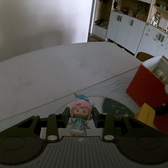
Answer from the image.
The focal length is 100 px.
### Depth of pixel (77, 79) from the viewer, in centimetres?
Looks like 29.2 centimetres.

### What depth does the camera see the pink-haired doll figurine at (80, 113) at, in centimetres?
That's 13.2 centimetres.

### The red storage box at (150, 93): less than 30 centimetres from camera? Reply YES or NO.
YES

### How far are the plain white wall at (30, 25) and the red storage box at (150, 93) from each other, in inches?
~41.7 inches

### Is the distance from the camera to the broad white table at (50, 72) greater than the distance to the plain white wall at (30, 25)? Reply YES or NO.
NO

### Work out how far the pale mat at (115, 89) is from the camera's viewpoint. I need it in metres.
Looks like 0.284 metres.

